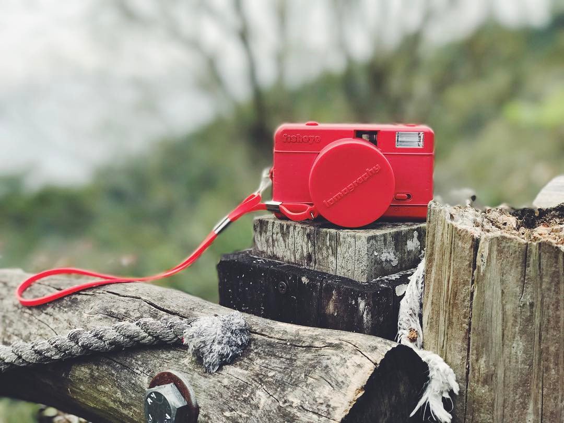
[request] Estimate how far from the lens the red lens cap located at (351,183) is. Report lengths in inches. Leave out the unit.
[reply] 18.4
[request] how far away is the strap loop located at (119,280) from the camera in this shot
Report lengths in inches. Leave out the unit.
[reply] 20.5
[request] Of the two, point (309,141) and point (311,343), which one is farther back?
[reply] point (309,141)
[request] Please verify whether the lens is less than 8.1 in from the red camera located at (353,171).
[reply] No.
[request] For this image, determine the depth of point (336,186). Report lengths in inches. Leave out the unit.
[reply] 18.5
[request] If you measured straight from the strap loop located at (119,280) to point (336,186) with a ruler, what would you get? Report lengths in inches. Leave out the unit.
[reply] 6.4
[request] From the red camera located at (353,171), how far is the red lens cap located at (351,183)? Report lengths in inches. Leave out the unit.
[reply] 0.3
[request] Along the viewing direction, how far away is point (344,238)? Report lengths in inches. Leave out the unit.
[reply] 18.0
